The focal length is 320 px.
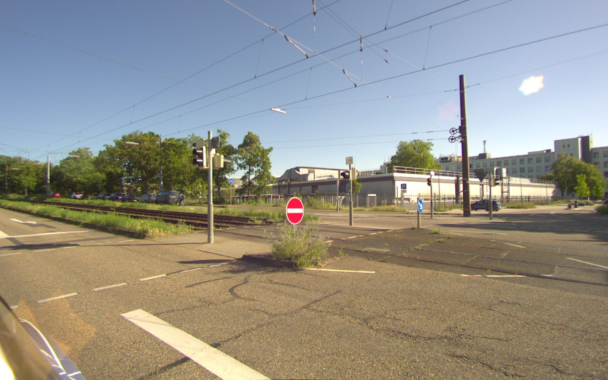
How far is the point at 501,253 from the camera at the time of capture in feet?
25.7

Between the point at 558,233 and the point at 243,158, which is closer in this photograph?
the point at 558,233

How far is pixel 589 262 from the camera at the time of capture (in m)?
6.57

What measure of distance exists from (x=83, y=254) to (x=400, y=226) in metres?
12.9

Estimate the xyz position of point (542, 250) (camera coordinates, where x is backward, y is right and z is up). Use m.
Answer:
(-8.10, 6.24, -1.53)

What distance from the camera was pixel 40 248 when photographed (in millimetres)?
8944

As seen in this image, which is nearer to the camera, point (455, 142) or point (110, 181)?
point (455, 142)

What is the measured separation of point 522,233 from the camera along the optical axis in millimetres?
11978

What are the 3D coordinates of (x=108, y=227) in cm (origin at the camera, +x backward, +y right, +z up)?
(-1285, -776, -153)

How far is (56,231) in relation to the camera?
12.9 meters

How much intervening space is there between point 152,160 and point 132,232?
5373 centimetres

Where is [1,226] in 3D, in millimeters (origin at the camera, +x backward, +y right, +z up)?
(-15325, -14471, -1758)

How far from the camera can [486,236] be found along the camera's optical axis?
1110cm

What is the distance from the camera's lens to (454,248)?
8467mm

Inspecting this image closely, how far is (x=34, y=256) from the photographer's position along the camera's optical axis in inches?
304

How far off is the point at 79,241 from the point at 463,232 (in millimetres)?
13638

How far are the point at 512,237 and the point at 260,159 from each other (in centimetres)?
3812

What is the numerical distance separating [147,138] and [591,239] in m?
63.7

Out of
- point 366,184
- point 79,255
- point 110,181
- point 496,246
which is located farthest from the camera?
point 110,181

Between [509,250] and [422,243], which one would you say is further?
[422,243]

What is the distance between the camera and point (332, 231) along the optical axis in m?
12.5

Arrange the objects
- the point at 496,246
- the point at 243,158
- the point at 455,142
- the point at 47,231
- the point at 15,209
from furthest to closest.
the point at 243,158 → the point at 15,209 → the point at 455,142 → the point at 47,231 → the point at 496,246

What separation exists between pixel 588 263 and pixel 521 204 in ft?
181
